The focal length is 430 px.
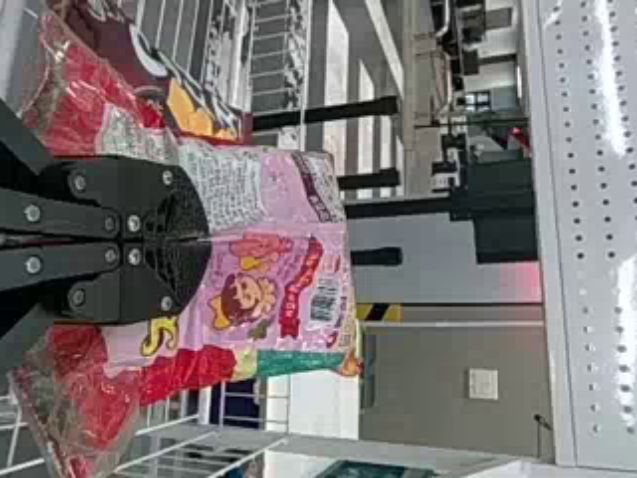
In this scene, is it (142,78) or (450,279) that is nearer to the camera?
(142,78)

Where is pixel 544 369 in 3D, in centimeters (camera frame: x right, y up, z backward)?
(94.3, -54.5, -172.4)

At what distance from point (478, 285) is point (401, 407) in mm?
648

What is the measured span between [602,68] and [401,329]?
169.2 cm

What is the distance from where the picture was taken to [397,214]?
4.452 feet

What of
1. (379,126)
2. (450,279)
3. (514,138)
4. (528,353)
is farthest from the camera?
(514,138)

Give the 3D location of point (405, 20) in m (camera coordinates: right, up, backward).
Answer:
(1.344, 3.372, -6.547)

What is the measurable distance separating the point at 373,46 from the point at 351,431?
187.26 inches

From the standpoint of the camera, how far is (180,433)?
0.469 meters

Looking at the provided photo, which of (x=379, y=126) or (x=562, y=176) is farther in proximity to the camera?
(x=379, y=126)

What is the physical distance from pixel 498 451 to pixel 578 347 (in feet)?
5.461

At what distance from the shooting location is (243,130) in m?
0.487

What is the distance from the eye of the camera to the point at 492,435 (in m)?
1.744

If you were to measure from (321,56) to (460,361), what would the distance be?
2.585 m

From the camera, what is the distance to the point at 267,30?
8.508 ft

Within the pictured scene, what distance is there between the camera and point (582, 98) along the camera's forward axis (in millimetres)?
395

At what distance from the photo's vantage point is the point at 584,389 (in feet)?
1.125

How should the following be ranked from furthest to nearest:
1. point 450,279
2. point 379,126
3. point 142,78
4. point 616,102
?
point 379,126
point 450,279
point 616,102
point 142,78

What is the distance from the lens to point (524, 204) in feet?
4.028

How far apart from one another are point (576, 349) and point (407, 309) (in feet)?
5.566

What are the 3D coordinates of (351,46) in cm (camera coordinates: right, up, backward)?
(33.0, 189.3, -422.5)

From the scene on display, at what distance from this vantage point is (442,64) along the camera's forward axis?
8074mm

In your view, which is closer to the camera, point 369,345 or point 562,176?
point 562,176
